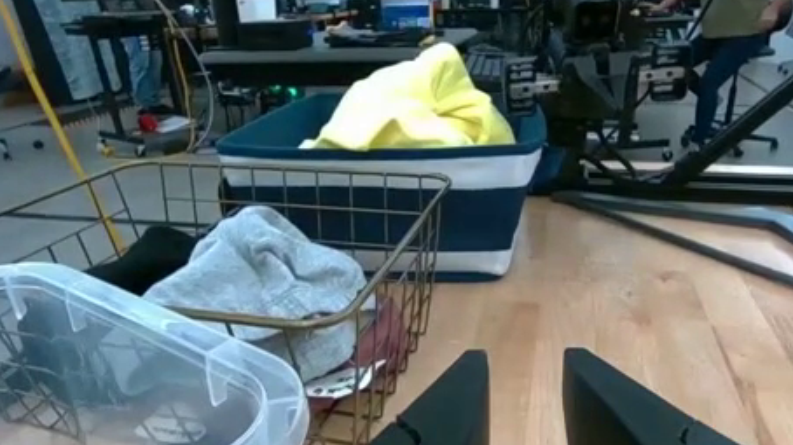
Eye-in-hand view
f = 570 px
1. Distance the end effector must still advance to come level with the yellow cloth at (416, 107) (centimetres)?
42.8 centimetres
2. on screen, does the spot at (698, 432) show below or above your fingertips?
Below
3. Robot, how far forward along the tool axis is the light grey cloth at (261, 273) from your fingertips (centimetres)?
23.7 centimetres
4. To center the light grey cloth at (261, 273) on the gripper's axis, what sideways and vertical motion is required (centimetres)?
Left 14.2 centimetres, down 6.9 centimetres
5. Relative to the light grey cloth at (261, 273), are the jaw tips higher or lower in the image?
Lower
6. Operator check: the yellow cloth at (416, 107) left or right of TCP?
Left
